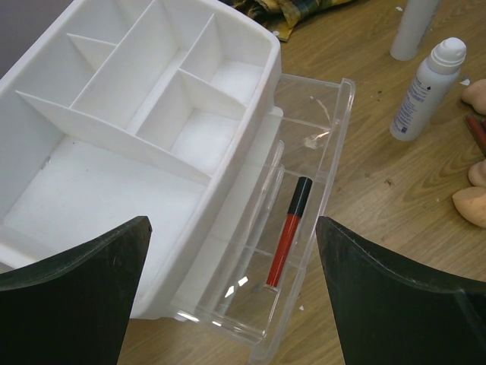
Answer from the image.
toward the bottle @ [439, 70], the camera-relative depth direction for the yellow plaid cloth @ [279, 15]: closer
For horizontal centring in the image, the bottle has to move to the left.
Horizontally in the image, the bottle is, relative to the yellow plaid cloth @ [279, 15], to the right.
The way the bottle must go, vertically in the frame, to land at the yellow plaid cloth @ [279, 15] is up.
